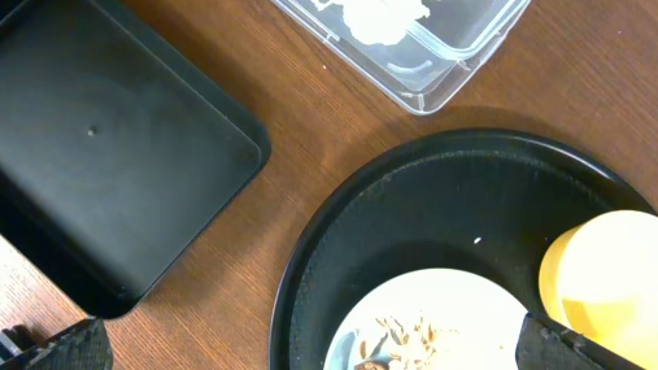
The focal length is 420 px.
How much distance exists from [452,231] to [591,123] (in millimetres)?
171

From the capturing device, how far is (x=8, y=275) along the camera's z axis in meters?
0.325

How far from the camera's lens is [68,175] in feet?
1.112

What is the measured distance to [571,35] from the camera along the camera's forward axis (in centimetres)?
40.6

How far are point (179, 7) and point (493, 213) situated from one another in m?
0.331

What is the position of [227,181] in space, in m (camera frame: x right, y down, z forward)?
(-0.084, -0.003, 0.350)

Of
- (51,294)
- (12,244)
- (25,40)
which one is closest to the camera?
(12,244)

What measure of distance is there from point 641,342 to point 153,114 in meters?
0.437

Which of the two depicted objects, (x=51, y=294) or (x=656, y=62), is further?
(x=656, y=62)

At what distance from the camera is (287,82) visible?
1.216ft

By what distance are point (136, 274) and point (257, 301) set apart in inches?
3.91

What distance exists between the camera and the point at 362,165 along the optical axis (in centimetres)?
36.6

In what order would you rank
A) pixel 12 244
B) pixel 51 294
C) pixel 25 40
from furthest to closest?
pixel 25 40, pixel 51 294, pixel 12 244

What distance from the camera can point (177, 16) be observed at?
0.370 m

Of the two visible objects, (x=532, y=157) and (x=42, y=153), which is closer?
(x=42, y=153)

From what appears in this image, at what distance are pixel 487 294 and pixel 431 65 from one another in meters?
0.200

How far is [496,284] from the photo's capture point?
361mm

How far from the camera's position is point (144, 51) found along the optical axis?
1.172 ft

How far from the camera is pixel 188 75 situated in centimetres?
34.9

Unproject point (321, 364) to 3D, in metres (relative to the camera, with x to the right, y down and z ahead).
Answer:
(-0.006, 0.145, 0.338)

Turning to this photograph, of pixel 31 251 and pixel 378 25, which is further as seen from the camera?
pixel 378 25

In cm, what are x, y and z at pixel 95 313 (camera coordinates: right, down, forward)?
(-16.8, 9.2, 29.6)

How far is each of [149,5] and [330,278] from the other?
286 millimetres
